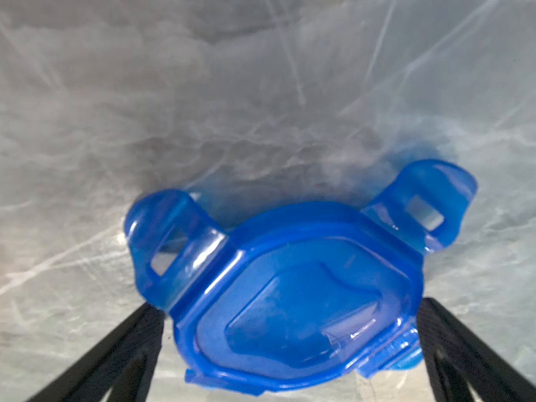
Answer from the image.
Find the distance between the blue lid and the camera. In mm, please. About 85mm.
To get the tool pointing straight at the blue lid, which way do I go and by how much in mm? 0mm left, 13mm up.
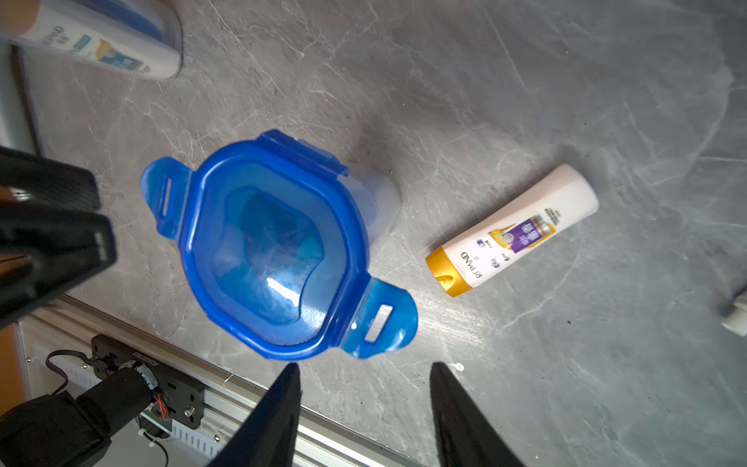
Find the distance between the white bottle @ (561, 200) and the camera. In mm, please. About 177mm.
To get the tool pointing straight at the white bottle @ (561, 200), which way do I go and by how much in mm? 132mm right, 24mm up.
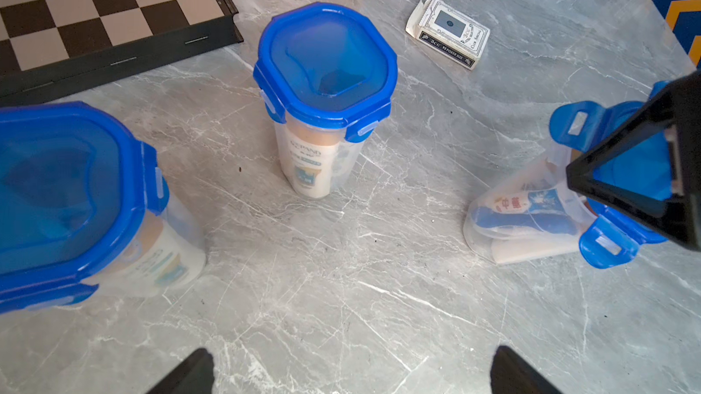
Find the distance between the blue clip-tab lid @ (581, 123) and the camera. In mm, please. About 182mm.
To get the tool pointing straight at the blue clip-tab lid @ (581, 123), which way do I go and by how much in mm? 143mm right, 45mm up.
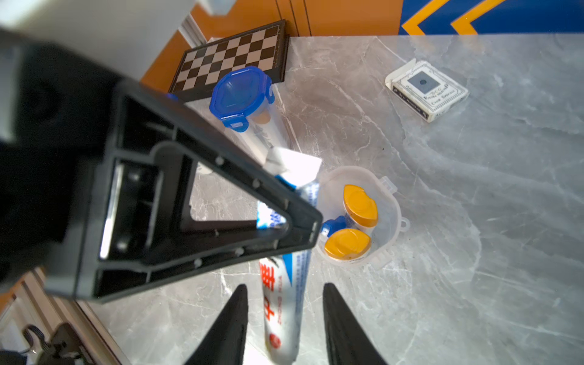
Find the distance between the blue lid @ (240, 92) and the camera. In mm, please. About 277mm.
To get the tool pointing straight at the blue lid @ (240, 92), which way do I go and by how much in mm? 64mm left, 61mm up.
